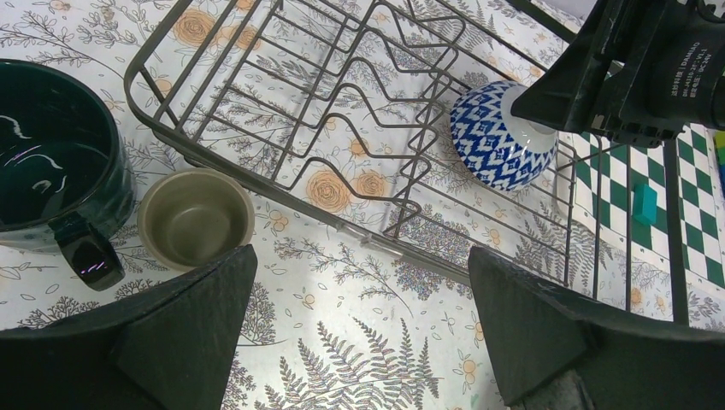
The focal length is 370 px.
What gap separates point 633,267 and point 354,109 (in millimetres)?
390

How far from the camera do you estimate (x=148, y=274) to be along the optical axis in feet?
0.825

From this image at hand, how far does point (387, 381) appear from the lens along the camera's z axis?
293 mm

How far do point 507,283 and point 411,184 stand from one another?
24.9 centimetres

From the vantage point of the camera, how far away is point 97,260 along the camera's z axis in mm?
186

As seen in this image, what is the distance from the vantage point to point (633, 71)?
0.754 feet

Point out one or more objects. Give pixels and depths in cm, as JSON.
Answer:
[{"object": "dark green mug", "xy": [52, 171], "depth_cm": 24.4}, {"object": "small olive cup", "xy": [195, 218], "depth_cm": 26.6}]

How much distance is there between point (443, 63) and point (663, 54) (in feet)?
0.750

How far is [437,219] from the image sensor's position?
1.167ft

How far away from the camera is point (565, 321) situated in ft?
0.254

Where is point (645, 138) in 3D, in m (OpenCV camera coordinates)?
(0.202, -0.051, 0.261)

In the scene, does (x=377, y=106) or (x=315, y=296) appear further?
(x=377, y=106)

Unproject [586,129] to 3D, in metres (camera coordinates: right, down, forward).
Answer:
(0.160, -0.057, 0.262)

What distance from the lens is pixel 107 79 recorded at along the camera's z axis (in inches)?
10.94

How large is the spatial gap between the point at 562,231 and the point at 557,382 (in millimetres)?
383

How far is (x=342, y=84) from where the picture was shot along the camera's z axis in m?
0.351

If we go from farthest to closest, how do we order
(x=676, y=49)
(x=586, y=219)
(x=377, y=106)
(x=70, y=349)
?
(x=586, y=219) > (x=377, y=106) > (x=676, y=49) > (x=70, y=349)

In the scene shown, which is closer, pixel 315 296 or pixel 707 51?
pixel 707 51
